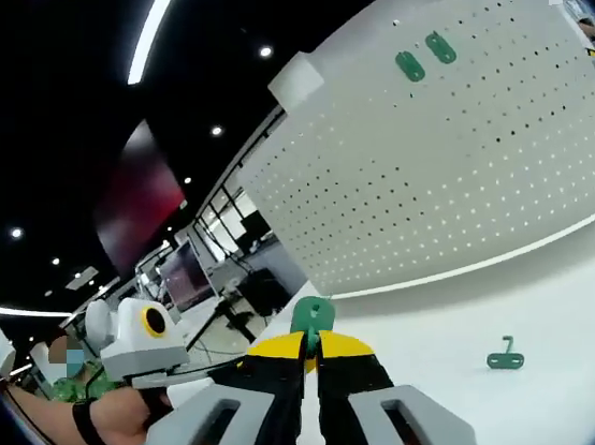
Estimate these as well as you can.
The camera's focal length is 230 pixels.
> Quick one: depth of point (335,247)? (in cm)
~43.6 cm
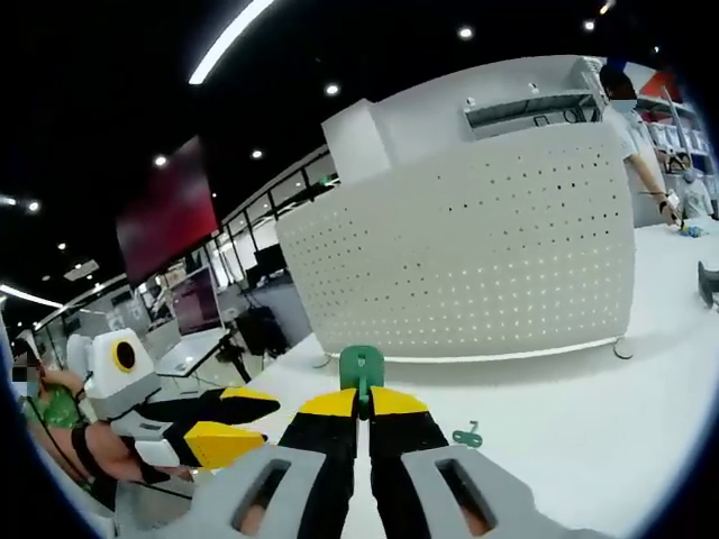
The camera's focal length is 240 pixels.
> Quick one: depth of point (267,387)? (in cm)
~52.2 cm
